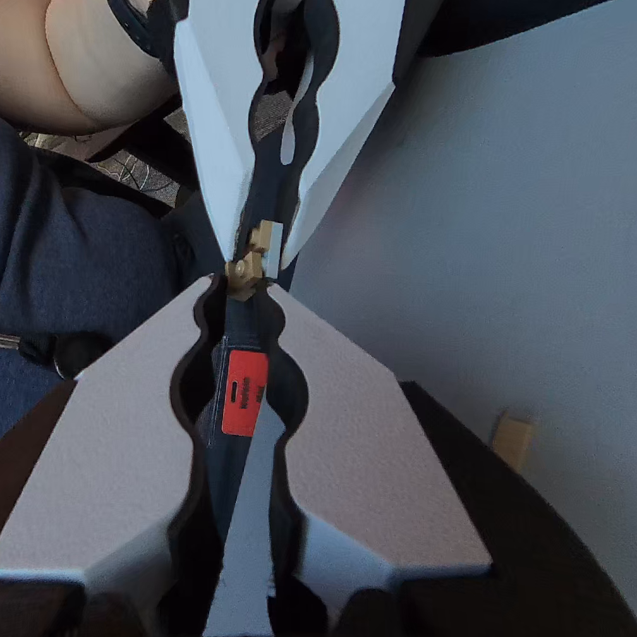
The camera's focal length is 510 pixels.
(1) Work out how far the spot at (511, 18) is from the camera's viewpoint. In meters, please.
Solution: approx. 0.180 m
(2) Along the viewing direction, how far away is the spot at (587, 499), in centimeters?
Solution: approx. 13.0 cm
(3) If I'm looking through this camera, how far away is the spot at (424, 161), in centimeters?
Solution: approx. 19.3 cm
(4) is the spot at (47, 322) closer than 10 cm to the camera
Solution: nope
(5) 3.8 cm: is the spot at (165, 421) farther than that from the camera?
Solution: yep
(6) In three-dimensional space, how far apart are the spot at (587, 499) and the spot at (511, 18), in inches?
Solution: approx. 5.9 in
